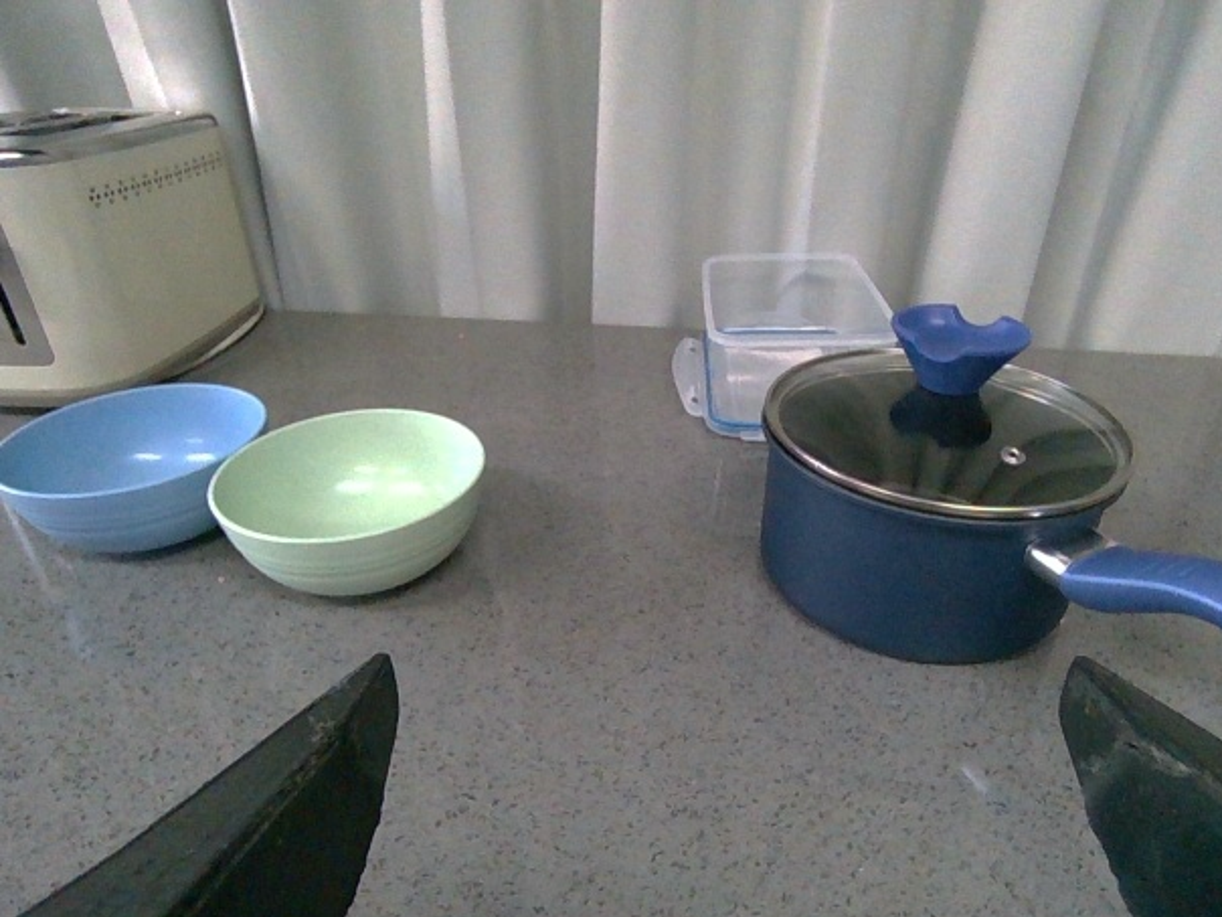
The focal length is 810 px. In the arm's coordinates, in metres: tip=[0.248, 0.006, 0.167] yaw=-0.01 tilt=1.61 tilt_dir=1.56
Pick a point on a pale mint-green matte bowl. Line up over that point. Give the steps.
Pale mint-green matte bowl: pixel (344, 505)
Where the gripper would land: below the picture
Offset right in the picture: about -0.187 m
Offset up in the picture: about 0.330 m
Picture right, in the arm's axes = (cos(yaw), sin(yaw)) = (cos(-0.01), sin(-0.01)) = (1.000, -0.010)
Picture up, in the arm's axes = (-sin(yaw), cos(yaw)) = (0.010, 1.000)
Move = offset right * picture right + offset up * picture up = -0.187 * (1.000, -0.010) + 0.330 * (0.010, 1.000) = (-0.184, 0.332) m
Target = tip + move = (0.248, 0.006) + (-0.184, 0.332) = (0.064, 0.338) m
Distance to move = sqrt((-0.184)^2 + 0.332^2) = 0.380 m
Lined up already (within 0.02 m)? 0.380 >= 0.02, so no
